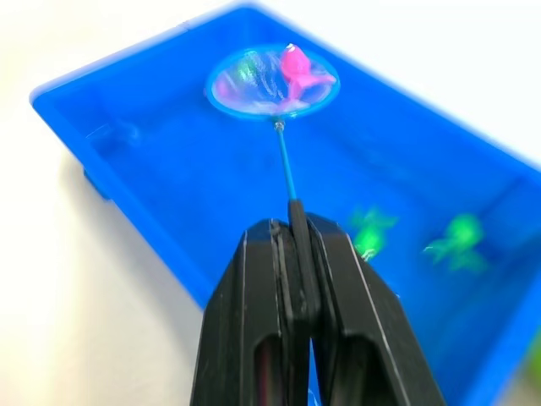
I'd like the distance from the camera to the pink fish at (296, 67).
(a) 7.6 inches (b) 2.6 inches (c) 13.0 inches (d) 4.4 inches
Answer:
(a) 7.6 inches
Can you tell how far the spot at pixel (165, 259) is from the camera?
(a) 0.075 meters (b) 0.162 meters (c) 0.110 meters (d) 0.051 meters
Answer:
(b) 0.162 meters
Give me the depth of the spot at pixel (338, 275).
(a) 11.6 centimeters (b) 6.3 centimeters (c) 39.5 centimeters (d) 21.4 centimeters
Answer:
(b) 6.3 centimeters
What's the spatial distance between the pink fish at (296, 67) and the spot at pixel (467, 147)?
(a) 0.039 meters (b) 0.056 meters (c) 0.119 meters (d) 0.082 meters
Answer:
(c) 0.119 meters
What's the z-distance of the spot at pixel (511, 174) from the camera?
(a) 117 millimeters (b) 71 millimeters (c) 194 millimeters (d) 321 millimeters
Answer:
(c) 194 millimeters
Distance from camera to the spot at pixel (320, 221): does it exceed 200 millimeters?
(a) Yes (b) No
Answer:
(b) No
